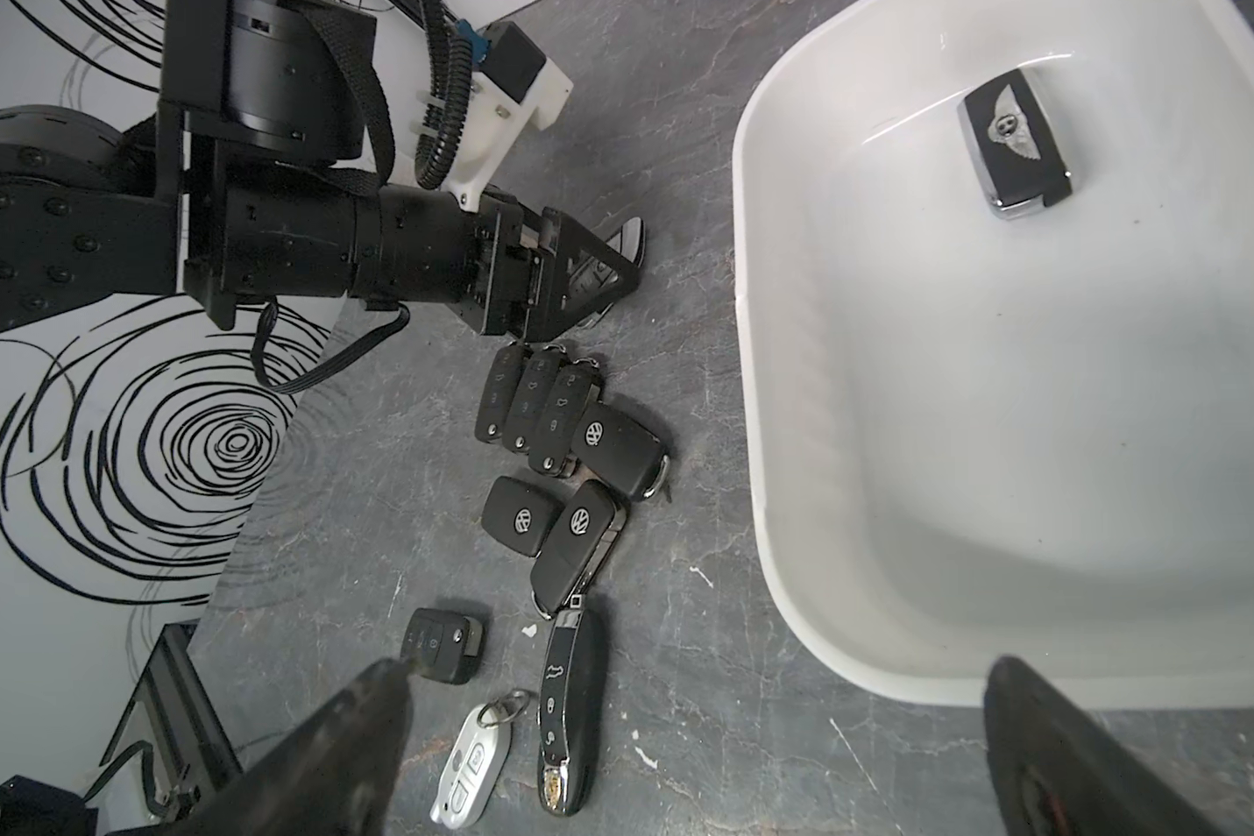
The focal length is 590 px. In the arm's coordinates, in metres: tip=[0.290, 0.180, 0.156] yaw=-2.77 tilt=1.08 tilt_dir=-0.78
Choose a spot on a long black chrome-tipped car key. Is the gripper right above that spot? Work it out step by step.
Long black chrome-tipped car key: at (578, 383)
Going straight down, the gripper lands at: (893, 668)
Offset right in the image ≈ -0.190 m
Offset up in the image ≈ 0.137 m
Image right, in the arm's axes = (cos(yaw), sin(yaw)) = (cos(-2.77), sin(-2.77)) = (-0.932, -0.363)
Image up, in the arm's axes = (-sin(yaw), cos(yaw)) = (0.363, -0.932)
Move = offset right × image right + offset up × image up = -0.190 × (-0.932, -0.363) + 0.137 × (0.363, -0.932) = (0.227, -0.059) m
New position = tip + move = (0.290, 0.180) + (0.227, -0.059) = (0.517, 0.121) m
Distance to move = √(0.227² + (-0.059)²) = 0.235 m
Lined up (within 0.02 m)? 0.235 ≥ 0.02, so no
